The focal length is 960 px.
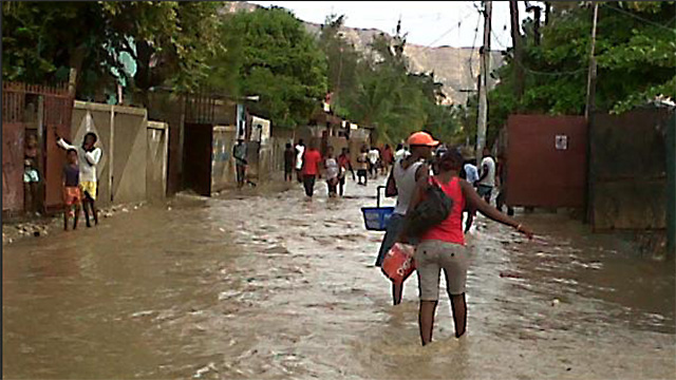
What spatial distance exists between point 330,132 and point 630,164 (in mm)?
41539

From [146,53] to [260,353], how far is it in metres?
17.7

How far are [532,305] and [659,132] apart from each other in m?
5.57

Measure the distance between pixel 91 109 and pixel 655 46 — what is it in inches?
391

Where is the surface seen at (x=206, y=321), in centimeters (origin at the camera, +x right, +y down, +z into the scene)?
(-112, 112, 816)

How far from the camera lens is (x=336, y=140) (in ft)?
173

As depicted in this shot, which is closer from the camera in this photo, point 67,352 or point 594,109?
point 67,352

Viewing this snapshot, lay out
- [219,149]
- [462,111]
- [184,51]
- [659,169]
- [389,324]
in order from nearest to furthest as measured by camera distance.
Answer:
[389,324] < [659,169] < [184,51] < [219,149] < [462,111]

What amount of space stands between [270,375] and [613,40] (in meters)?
16.3

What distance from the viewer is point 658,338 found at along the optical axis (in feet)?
26.4

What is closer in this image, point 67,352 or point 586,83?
point 67,352

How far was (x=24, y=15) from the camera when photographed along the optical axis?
61.9ft

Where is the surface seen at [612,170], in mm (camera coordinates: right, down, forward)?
(4127, -294, 14438)

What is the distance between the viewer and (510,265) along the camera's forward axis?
1270cm

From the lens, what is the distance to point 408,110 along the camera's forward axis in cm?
7112

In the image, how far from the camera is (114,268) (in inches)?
436

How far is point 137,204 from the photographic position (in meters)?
19.6

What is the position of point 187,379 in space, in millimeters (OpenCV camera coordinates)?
(-981, 1236, 6250)

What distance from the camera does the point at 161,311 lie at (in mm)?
8523

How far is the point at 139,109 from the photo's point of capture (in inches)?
773

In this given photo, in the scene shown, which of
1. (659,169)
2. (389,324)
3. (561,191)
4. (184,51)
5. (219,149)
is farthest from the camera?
(219,149)

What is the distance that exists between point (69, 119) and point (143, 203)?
15.7 feet

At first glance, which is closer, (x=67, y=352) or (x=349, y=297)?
(x=67, y=352)
